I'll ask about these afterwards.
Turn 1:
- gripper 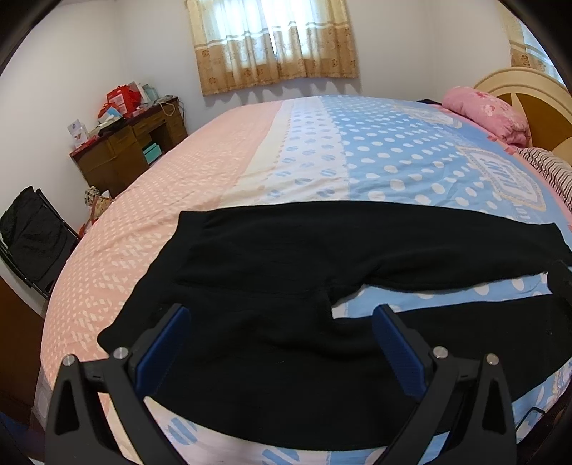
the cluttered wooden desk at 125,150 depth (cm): 131.6
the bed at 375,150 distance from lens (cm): 47.0
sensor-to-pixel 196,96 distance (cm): 186.6
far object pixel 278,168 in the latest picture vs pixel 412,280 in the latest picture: pixel 278,168 in the latest picture
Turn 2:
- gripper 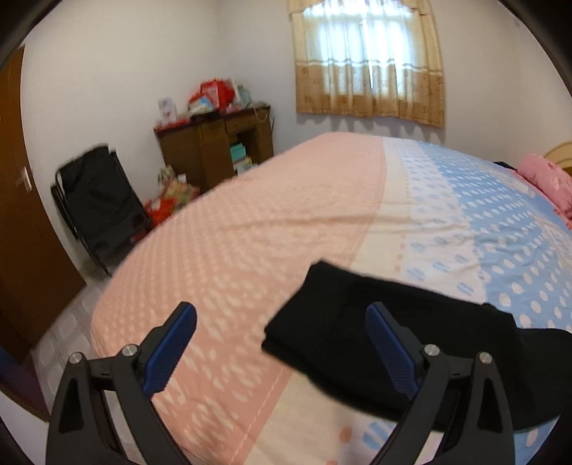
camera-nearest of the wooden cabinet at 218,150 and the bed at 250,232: bed
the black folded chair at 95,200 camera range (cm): 110.3
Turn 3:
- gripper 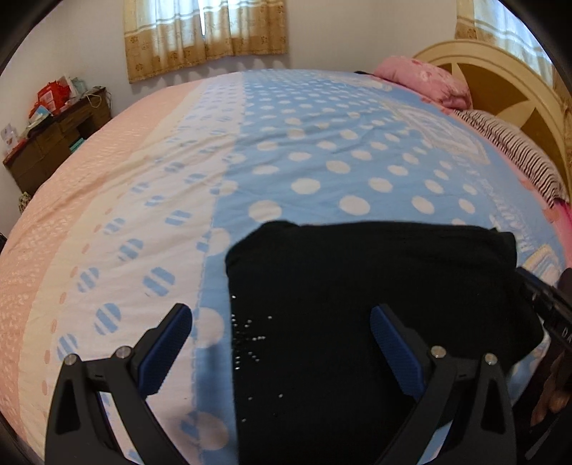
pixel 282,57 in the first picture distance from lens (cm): 148.8
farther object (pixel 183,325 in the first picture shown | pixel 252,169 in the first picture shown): pixel 252,169 in the first picture shown
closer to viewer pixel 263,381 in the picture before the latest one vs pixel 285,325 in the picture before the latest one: pixel 263,381 in the picture before the latest one
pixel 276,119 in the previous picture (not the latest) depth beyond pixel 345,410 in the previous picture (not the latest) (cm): 210.9
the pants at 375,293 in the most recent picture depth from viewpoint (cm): 13.6
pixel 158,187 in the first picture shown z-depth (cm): 47.4
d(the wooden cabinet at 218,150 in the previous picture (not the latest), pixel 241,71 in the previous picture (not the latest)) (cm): 133.9
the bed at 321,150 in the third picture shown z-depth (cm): 29.3
